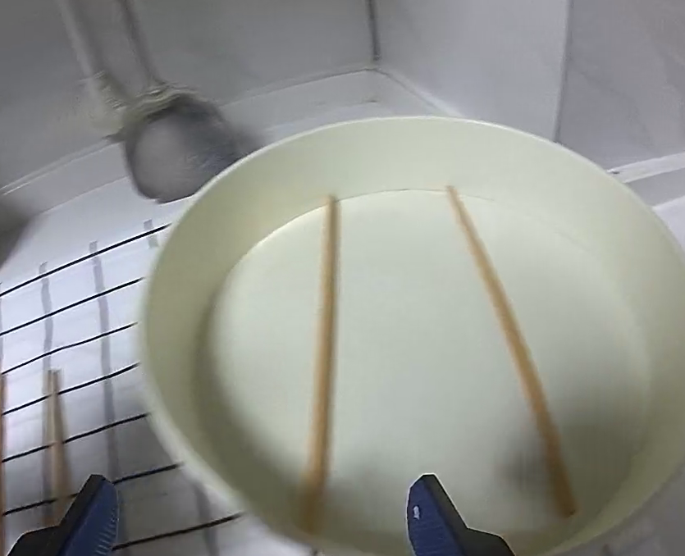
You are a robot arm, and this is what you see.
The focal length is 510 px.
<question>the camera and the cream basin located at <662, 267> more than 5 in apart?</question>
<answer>yes</answer>
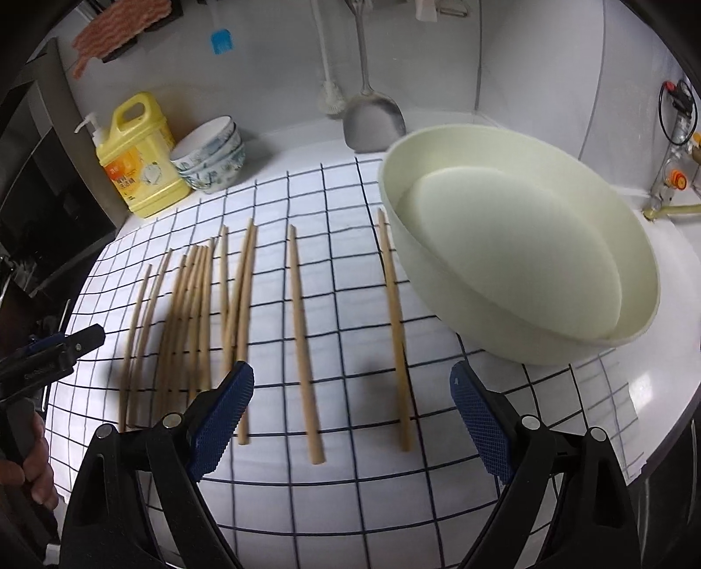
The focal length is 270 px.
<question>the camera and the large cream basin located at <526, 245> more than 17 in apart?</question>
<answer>no</answer>
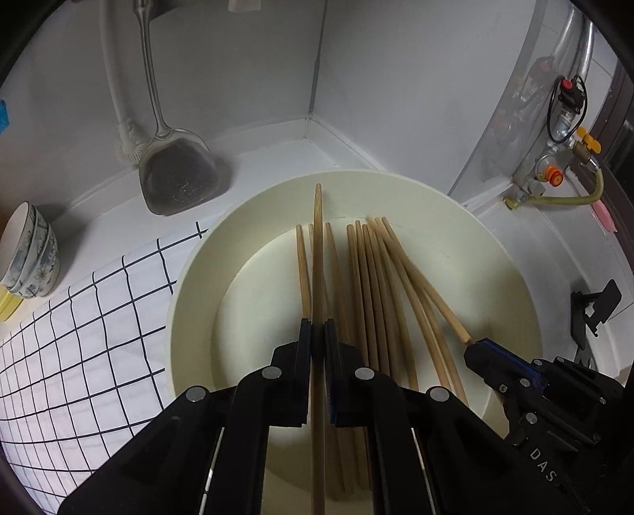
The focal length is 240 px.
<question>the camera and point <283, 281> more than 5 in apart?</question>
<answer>yes</answer>
